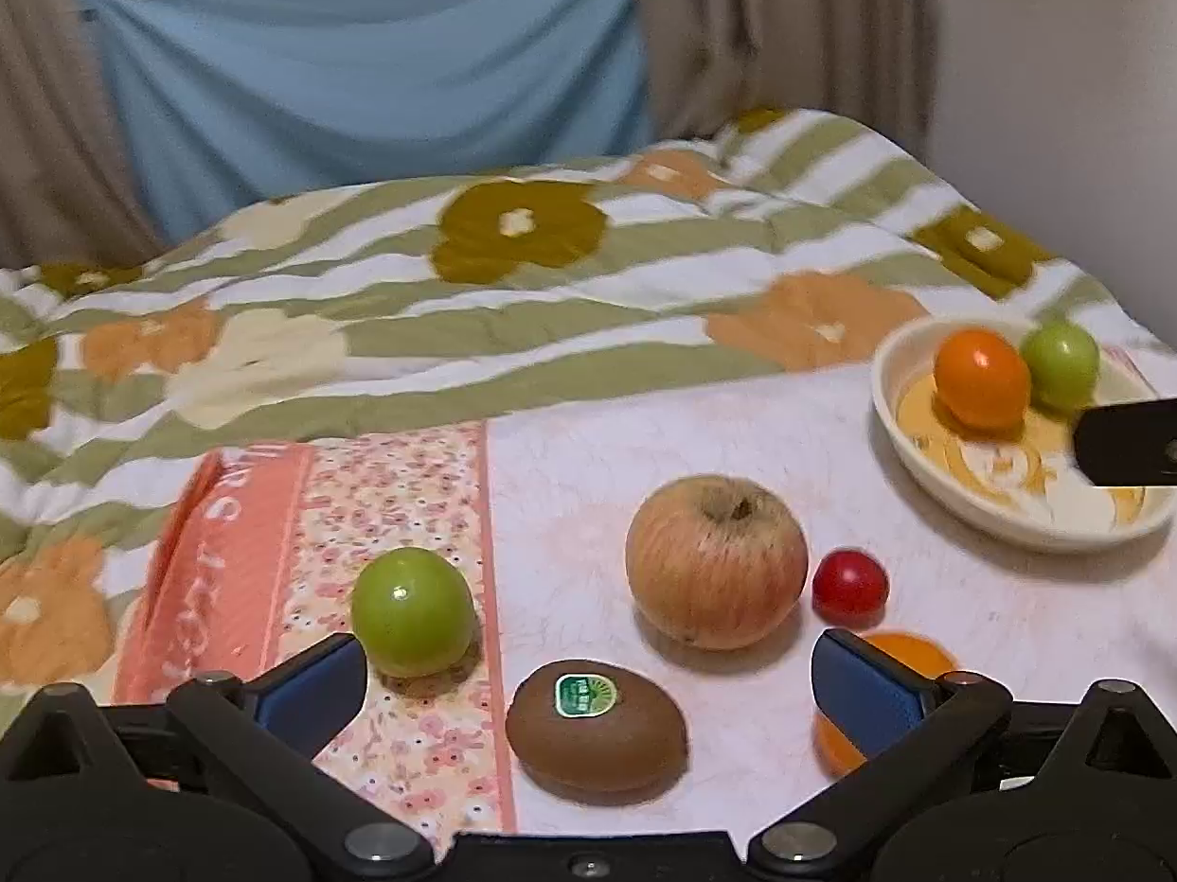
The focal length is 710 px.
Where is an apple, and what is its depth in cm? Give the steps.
Pixel: (410, 600)
Edges: (390, 550), (431, 672)
Apparent span = √((431 − 390)² + (672 − 550)²) = 129 px
Physical span ≈ 5.2 cm
Depth = focal length × physical span ÷ apparent span = 710 × 5.2 ÷ 129 = 28.6 cm
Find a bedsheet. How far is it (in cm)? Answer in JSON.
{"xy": [68, 396], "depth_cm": 78.4}
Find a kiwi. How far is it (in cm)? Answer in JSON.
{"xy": [594, 729], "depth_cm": 23.1}
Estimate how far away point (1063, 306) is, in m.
0.731
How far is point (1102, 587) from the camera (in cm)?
28.4
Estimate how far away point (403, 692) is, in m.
0.288
